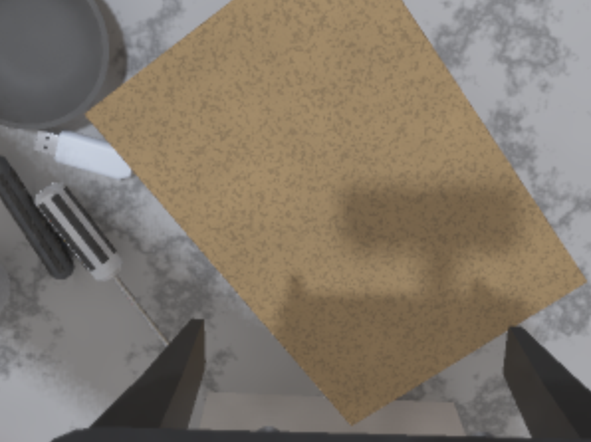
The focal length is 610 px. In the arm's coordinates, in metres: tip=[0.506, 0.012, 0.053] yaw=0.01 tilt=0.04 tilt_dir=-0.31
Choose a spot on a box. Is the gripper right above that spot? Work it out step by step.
Box: pixel (340, 177)
Going straight down, the gripper lands at: (328, 176)
Offset right in the image ≈ 0.006 m
Offset up in the image ≈ -0.001 m
Image right, in the arm's axes = (cos(yaw), sin(yaw)) = (cos(0.01), sin(0.01)) = (1.000, 0.010)
Image up, in the arm's axes = (-sin(yaw), cos(yaw)) = (-0.010, 1.000)
Move = offset right × image right + offset up × image up = 0.006 × (1.000, 0.010) + (-0.001) × (-0.010, 1.000) = (0.006, -0.001) m
Goal = tip + move = (0.506, 0.012) + (0.006, -0.001) = (0.512, 0.011) m
Distance to move = √(0.006² + (-0.001)²) = 0.006 m
Lined up (within 0.02 m)? 0.006 < 0.02, so yes
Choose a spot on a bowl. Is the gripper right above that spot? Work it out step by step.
Bowl: pixel (18, 38)
Going straight down, the gripper lands at: (328, 176)
Offset right in the image ≈ -0.158 m
Offset up in the image ≈ 0.056 m
Image right, in the arm's axes = (cos(yaw), sin(yaw)) = (cos(0.01), sin(0.01)) = (1.000, 0.010)
Image up, in the arm's axes = (-sin(yaw), cos(yaw)) = (-0.010, 1.000)
Move = offset right × image right + offset up × image up = -0.158 × (1.000, 0.010) + 0.056 × (-0.010, 1.000) = (-0.159, 0.054) m
Goal = tip + move = (0.506, 0.012) + (-0.159, 0.054) = (0.347, 0.066) m
Distance to move = √((-0.159)² + 0.054²) = 0.168 m
Lined up (within 0.02 m)? 0.168 ≥ 0.02, so no
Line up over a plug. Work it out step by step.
Plug: pixel (82, 153)
Going straight down, the gripper lands at: (328, 176)
Offset right in the image ≈ -0.130 m
Offset up in the image ≈ -0.005 m (as if seen from straight overhead; perspective puts the point's pixel above the landing spot)
Image right, in the arm's axes = (cos(yaw), sin(yaw)) = (cos(0.01), sin(0.01)) = (1.000, 0.010)
Image up, in the arm's axes = (-sin(yaw), cos(yaw)) = (-0.010, 1.000)
Move = offset right × image right + offset up × image up = -0.130 × (1.000, 0.010) + (-0.005) × (-0.010, 1.000) = (-0.130, -0.006) m
Goal = tip + move = (0.506, 0.012) + (-0.130, -0.006) = (0.376, 0.006) m
Distance to move = √((-0.130)² + (-0.006)²) = 0.130 m
Lined up to begin with (within 0.02 m)? 0.130 ≥ 0.02, so no
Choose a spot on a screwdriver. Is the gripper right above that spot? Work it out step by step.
Screwdriver: pixel (86, 240)
Going straight down, the gripper lands at: (328, 176)
Offset right in the image ≈ -0.129 m
Offset up in the image ≈ -0.052 m
Image right, in the arm's axes = (cos(yaw), sin(yaw)) = (cos(0.01), sin(0.01)) = (1.000, 0.010)
Image up, in the arm's axes = (-sin(yaw), cos(yaw)) = (-0.010, 1.000)
Move = offset right × image right + offset up × image up = -0.129 × (1.000, 0.010) + (-0.052) × (-0.010, 1.000) = (-0.128, -0.053) m
Goal = tip + move = (0.506, 0.012) + (-0.128, -0.053) = (0.378, -0.041) m
Distance to move = √((-0.128)² + (-0.053)²) = 0.139 m
Lined up (within 0.02 m)? 0.139 ≥ 0.02, so no
